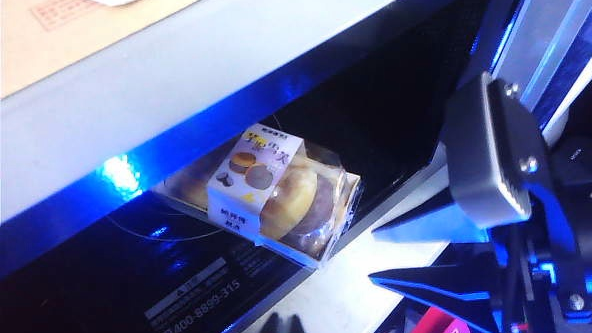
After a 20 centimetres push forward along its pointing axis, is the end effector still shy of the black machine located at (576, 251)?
no

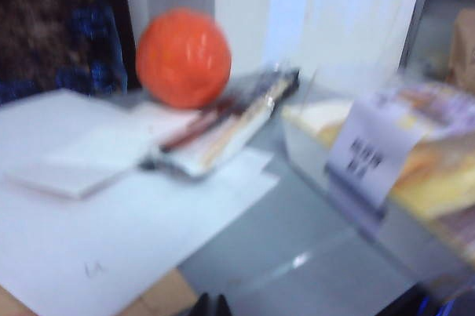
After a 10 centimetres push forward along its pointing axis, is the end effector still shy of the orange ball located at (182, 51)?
yes

